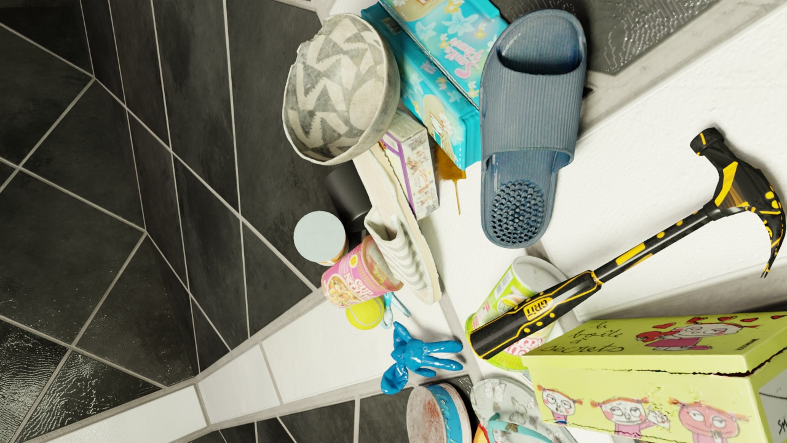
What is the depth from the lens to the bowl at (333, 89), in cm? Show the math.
Edges: (340, 13), (340, 164)
Actual size across the view ≈ 18.4 cm
Size in pixels = 164 - 13 = 151 px
Focal length ≈ 560 px
Depth = focal length × actual size / size in pixels = 560 × 18.4 / 151 = 68.2 cm
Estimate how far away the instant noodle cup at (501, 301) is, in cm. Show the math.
Edges: (554, 266), (486, 360)
Actual size across the view ≈ 13.5 cm
Size in pixels = √((554 - 486)² + (360 - 266)²) = 116 px
Depth = focal length × actual size / size in pixels = 560 × 13.5 / 116 = 65.2 cm
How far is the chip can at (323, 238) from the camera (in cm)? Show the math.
Edges: (320, 210), (321, 265)
Actual size across the view ≈ 9.0 cm
Size in pixels = √((321 - 320)² + (265 - 210)²) = 55 px
Depth = focal length × actual size / size in pixels = 560 × 9.0 / 55 = 91.6 cm
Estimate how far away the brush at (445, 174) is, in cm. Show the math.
Edges: (431, 138), (459, 214)
Actual size across the view ≈ 10.8 cm
Size in pixels = √((459 - 431)² + (214 - 138)²) = 81 px
Depth = focal length × actual size / size in pixels = 560 × 10.8 / 81 = 74.7 cm
